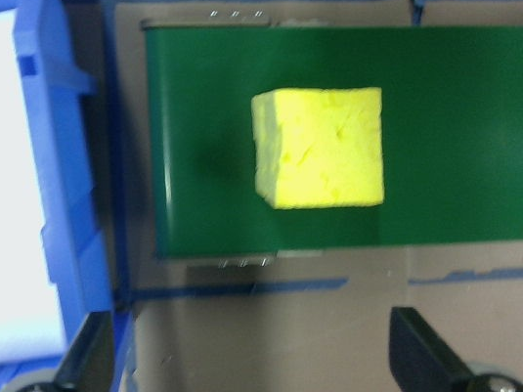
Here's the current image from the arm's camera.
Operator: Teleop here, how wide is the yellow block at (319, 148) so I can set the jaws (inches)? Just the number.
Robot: 2.9
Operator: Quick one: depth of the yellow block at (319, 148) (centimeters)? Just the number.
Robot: 25.4
